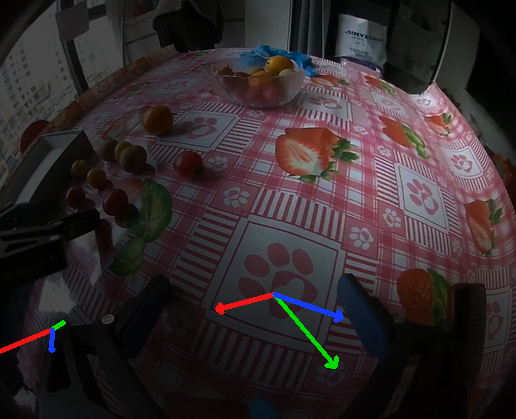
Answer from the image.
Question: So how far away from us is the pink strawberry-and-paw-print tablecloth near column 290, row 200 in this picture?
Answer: ~14.0 centimetres.

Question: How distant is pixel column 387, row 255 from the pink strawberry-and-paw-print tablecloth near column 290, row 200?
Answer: ~8.4 centimetres.

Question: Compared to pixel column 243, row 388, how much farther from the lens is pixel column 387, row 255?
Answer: ~3.8 centimetres.

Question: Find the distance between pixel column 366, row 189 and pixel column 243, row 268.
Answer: ~11.9 centimetres.

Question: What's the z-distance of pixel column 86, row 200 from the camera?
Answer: ~14.5 centimetres.

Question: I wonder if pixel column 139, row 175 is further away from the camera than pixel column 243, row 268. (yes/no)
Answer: Yes.

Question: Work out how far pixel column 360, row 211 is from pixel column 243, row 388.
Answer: ~14.4 centimetres.

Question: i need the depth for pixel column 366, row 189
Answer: ~14.8 centimetres.

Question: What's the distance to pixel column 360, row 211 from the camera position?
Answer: ~13.7 centimetres.

